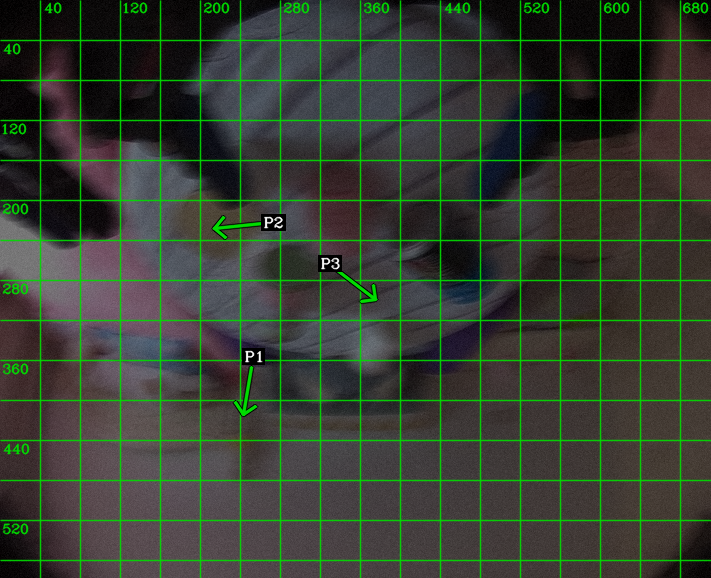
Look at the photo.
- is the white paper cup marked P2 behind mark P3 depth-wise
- No
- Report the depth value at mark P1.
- 114.3 centimeters
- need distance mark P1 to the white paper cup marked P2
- 122.5 centimeters
